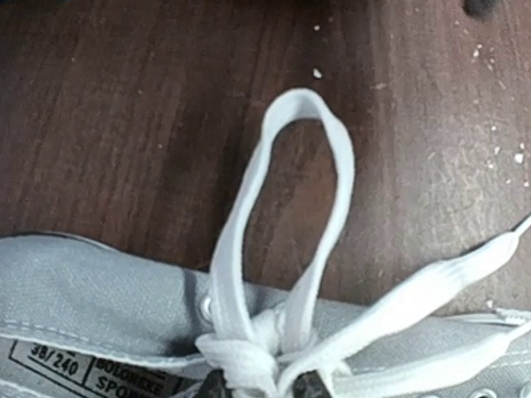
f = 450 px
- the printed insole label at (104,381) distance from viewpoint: 94 millimetres
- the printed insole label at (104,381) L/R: left
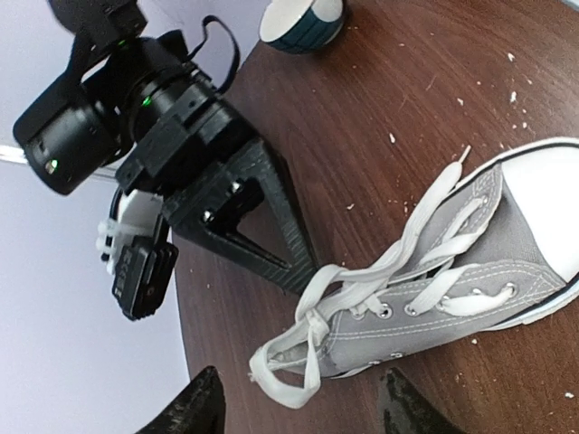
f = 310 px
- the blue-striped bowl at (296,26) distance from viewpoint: 264 millimetres
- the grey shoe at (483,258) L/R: right
